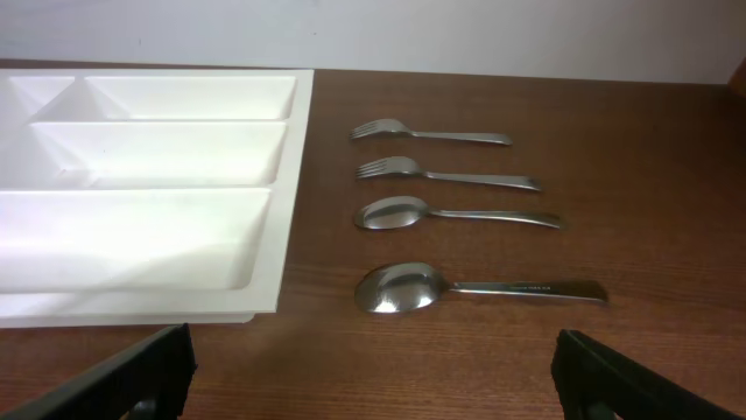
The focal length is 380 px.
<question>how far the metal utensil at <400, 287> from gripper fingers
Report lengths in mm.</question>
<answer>183</answer>
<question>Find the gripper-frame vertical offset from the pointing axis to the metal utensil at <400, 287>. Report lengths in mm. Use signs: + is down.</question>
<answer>95</answer>
